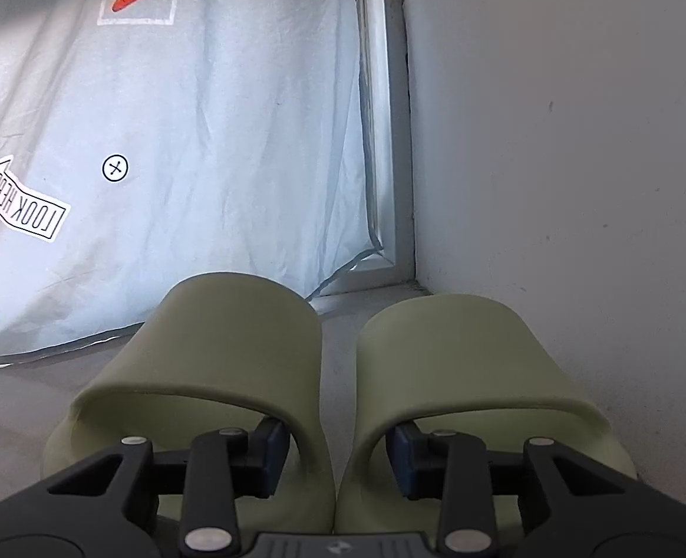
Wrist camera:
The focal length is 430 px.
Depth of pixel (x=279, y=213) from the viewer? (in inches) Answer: It's about 18.9 inches away.
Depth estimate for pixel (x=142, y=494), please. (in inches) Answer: About 2.7 inches.
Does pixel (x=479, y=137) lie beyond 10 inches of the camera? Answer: yep
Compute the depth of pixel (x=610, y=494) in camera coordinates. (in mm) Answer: Pixel (x=610, y=494) sits about 65 millimeters away.
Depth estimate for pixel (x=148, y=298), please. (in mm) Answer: 464 millimeters from the camera.
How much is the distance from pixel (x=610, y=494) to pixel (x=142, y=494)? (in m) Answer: ~0.088 meters
